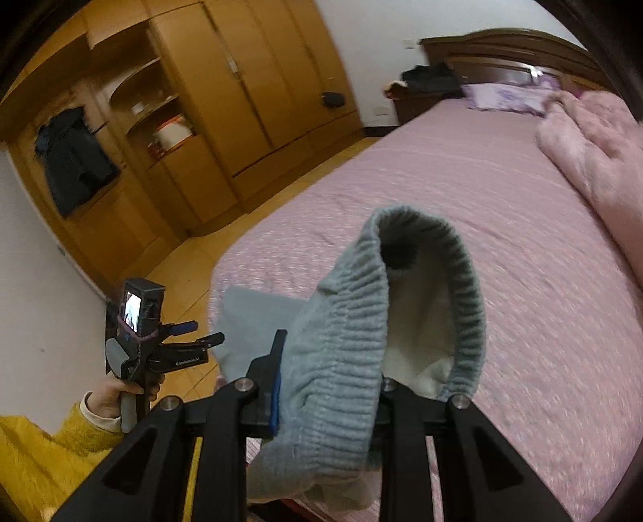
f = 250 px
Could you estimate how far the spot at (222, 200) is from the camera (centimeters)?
172.9 cm

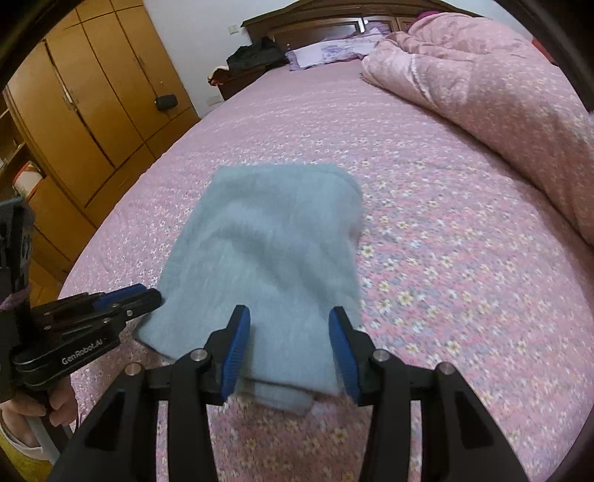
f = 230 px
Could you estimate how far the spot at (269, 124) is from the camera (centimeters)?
41.9 cm

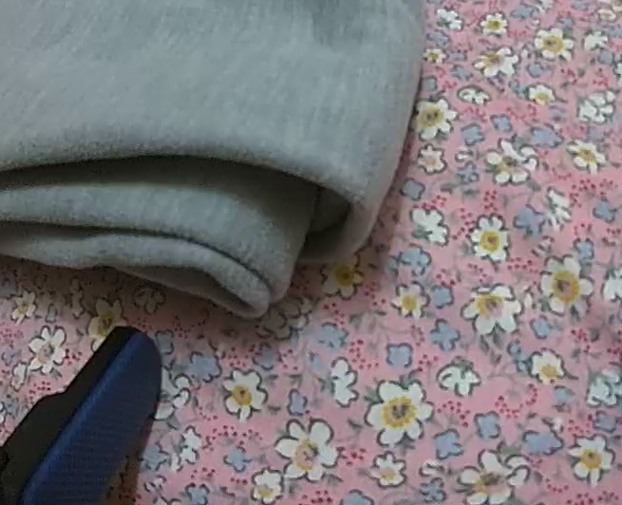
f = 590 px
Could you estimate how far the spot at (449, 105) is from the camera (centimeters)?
14.0 cm

